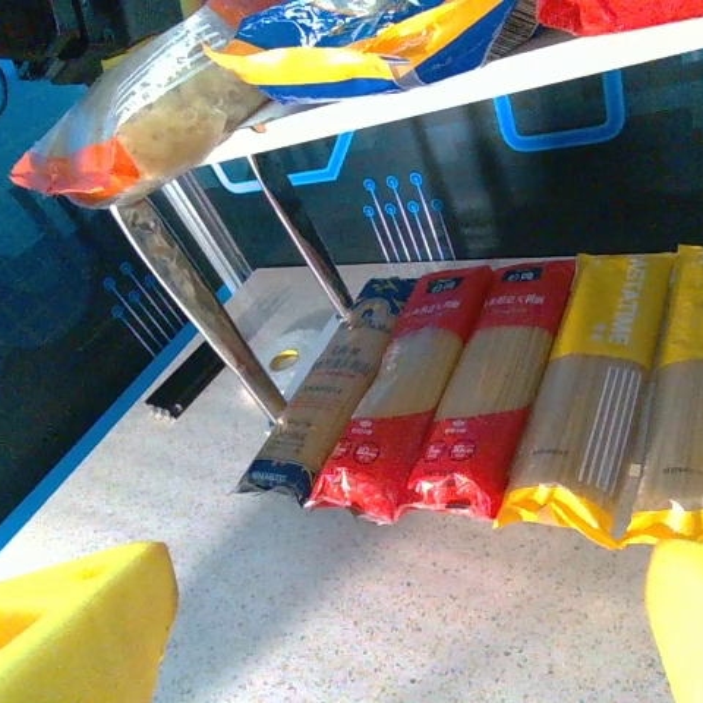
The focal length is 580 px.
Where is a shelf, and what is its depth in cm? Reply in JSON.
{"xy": [545, 66], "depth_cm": 23.5}
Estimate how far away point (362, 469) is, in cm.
43.5
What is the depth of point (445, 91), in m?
0.259
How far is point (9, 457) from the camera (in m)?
0.735
